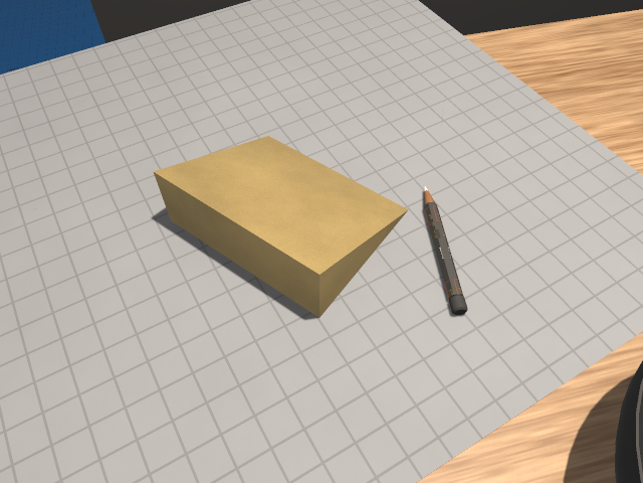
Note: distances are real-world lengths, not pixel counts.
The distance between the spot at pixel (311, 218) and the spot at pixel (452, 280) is 8 cm.
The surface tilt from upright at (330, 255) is 65 degrees.
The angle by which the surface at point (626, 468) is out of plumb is 6 degrees.
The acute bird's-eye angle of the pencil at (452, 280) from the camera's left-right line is 85 degrees.
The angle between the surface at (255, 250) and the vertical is 0 degrees.
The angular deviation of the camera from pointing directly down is 36 degrees.
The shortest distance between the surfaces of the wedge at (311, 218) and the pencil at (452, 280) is 1 cm.
